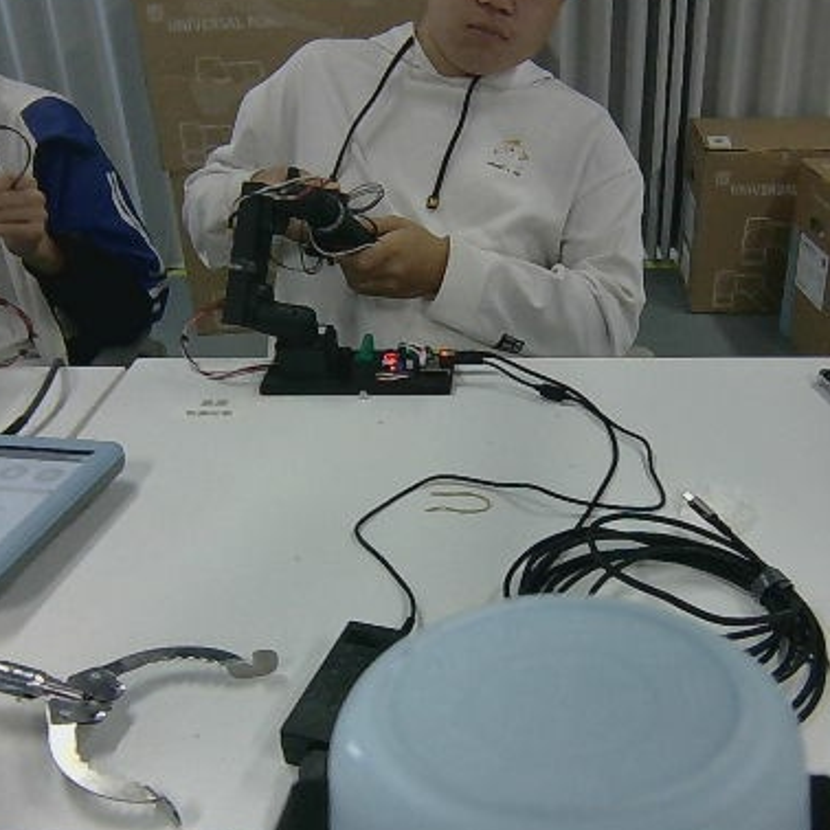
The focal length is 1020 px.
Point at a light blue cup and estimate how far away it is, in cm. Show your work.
Location: (571, 776)
Opposite edges: (330, 791), (806, 791)
Apparent size = 806 - 330 = 476 px
Actual size ≈ 5.5 cm
Distance from the camera = focal length · actual size / apparent size = 1020 · 5.5 / 476 = 11.8 cm
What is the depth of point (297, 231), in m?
1.143
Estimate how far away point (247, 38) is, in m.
2.574
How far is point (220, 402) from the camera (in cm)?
103.9
